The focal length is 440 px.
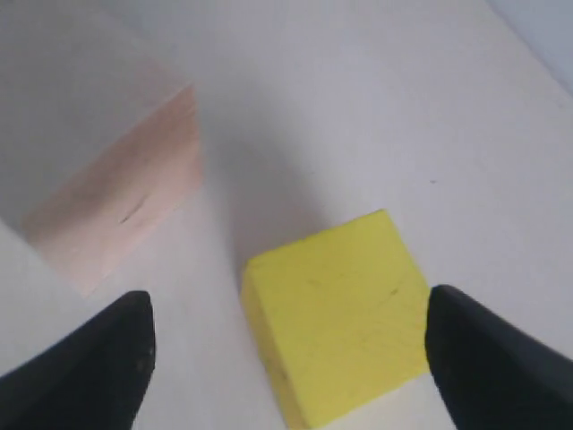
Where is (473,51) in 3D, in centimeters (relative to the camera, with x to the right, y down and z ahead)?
(13.0, -10.1, 30.7)

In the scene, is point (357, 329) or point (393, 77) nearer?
point (357, 329)

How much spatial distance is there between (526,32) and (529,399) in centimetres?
29.6

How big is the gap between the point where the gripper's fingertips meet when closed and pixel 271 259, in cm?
3.9

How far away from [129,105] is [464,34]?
25.3cm

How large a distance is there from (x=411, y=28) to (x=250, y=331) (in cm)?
23.4

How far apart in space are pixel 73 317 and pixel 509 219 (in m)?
0.230

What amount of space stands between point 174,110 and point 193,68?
0.382 ft

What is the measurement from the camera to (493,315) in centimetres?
10.9

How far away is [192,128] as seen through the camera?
0.191 metres

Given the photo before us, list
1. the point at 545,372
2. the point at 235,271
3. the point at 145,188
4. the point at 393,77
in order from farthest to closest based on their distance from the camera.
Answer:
1. the point at 393,77
2. the point at 235,271
3. the point at 145,188
4. the point at 545,372

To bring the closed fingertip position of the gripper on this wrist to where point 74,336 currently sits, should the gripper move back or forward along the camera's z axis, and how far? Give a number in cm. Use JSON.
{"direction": "back", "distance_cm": 2.3}

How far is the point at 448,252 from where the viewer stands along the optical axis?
9.34 inches

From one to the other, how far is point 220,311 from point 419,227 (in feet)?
0.377

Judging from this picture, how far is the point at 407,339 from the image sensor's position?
0.149 m

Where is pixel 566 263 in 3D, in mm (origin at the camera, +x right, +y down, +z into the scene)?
(152, 35, 241)

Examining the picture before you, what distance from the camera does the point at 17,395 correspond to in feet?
0.255

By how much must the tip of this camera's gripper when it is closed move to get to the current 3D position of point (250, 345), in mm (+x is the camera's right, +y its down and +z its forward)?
(-18, 35, 85)

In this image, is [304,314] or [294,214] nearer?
[304,314]

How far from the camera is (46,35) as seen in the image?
16.7 cm

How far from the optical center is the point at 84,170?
150 millimetres

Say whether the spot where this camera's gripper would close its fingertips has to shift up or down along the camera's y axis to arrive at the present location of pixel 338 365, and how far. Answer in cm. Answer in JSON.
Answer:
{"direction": "down", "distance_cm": 2.0}

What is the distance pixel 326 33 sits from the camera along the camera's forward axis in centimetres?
30.1

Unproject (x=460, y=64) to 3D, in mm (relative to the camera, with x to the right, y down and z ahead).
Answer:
(119, -90, 300)

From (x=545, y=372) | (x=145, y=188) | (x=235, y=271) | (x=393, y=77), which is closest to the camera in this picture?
(x=545, y=372)

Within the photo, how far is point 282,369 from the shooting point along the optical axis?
0.482ft

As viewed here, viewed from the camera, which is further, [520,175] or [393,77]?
[393,77]
